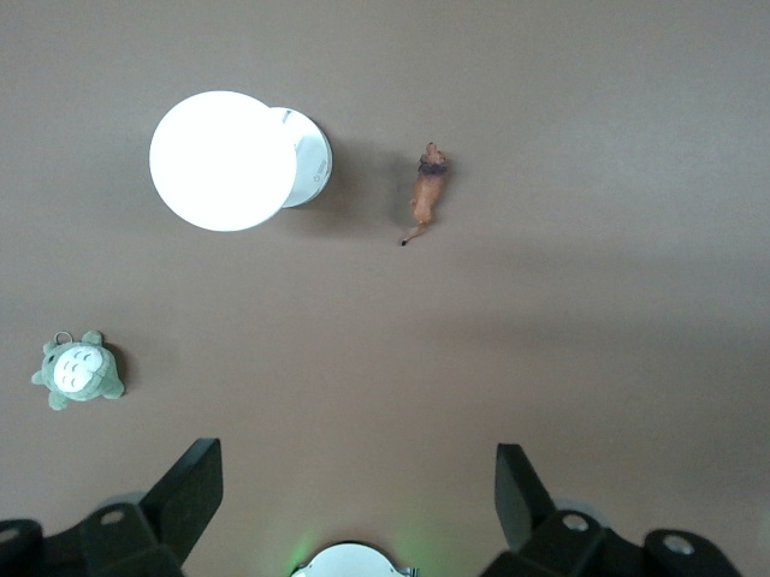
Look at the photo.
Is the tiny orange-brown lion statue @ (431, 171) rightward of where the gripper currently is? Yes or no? Yes
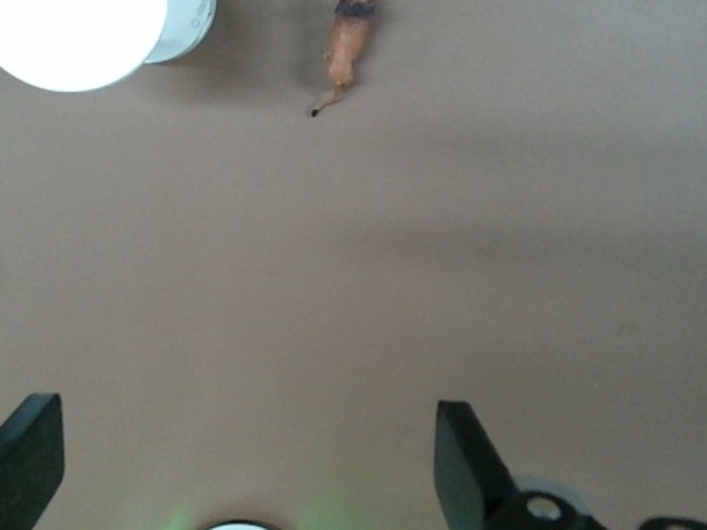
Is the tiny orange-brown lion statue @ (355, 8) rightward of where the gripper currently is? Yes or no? Yes
